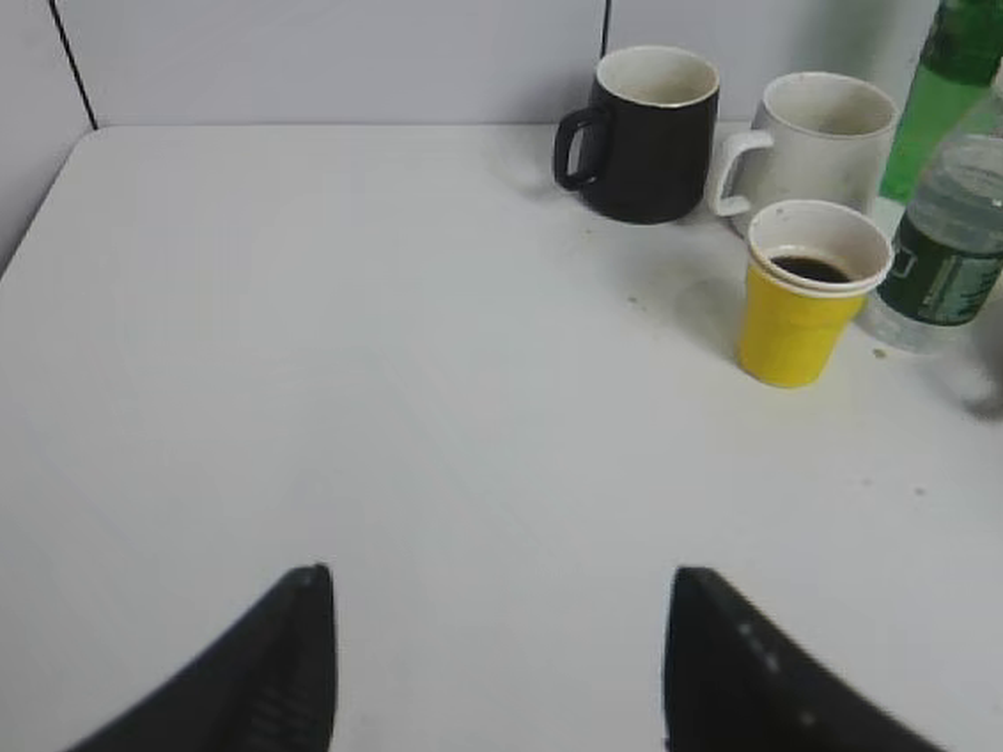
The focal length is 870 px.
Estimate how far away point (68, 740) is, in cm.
35.6
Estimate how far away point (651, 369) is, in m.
0.507
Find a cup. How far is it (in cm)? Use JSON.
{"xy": [808, 291], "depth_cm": 44.0}
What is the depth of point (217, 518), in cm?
42.8
